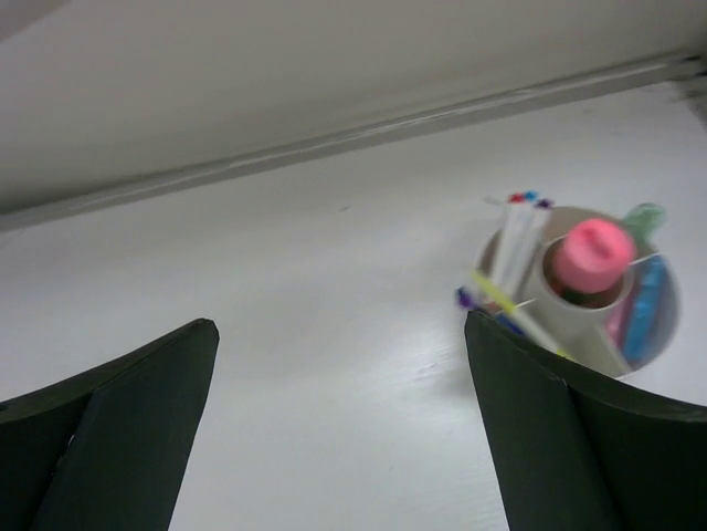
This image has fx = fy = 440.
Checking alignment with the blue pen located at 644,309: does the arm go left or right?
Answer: Right, that's it.
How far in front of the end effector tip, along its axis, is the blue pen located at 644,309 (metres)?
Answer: 0.099 m in the pointing direction.
